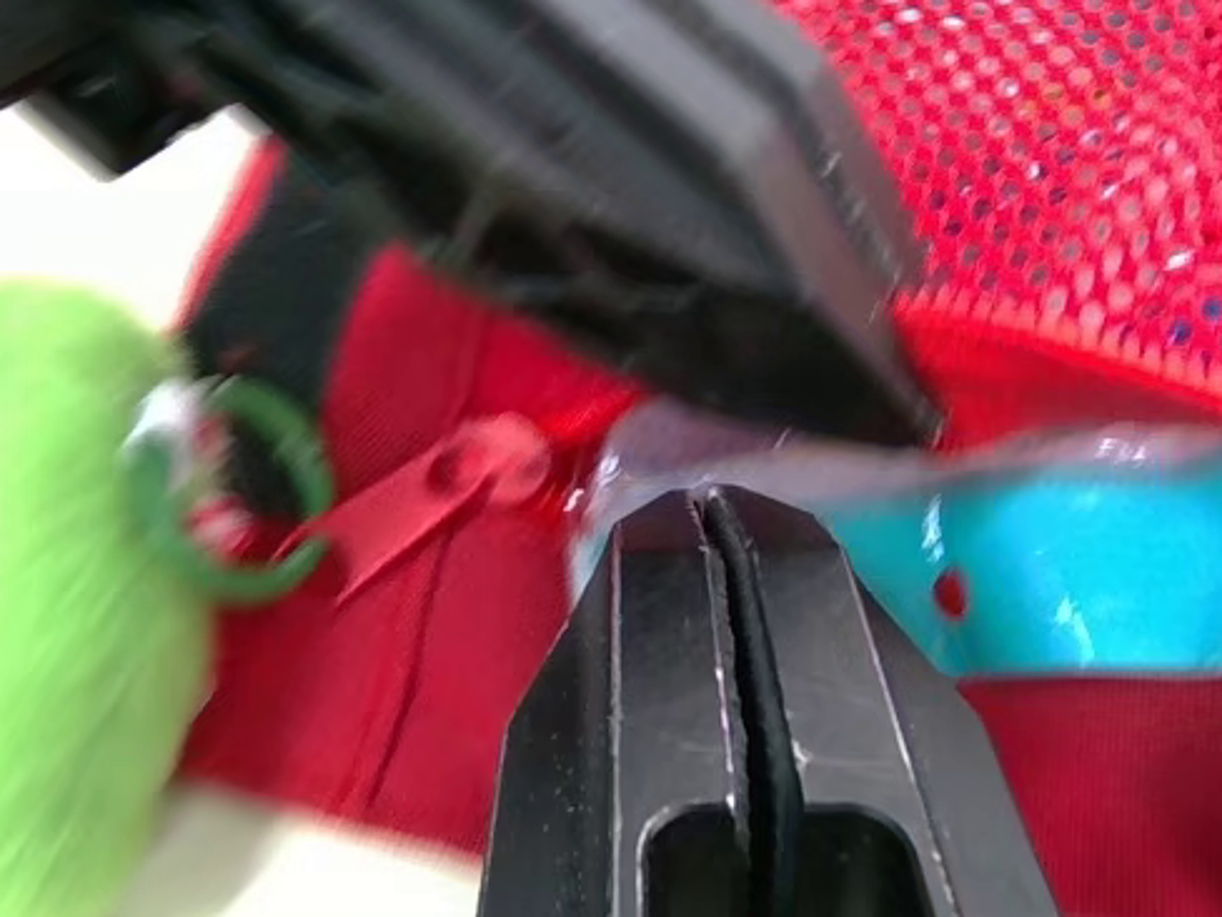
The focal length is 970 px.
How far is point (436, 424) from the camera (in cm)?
12.7
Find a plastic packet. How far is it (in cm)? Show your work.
Pixel: (1130, 547)
Edges: (980, 671), (990, 449)
Apparent span = √((990 − 980)² + (671 − 449)²) = 222 px
Actual span ≈ 2.2 cm
Depth = focal length × actual span ÷ apparent span = 970 × 2.2 ÷ 222 = 9.6 cm
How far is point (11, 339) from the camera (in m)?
0.109
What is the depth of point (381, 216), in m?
0.092
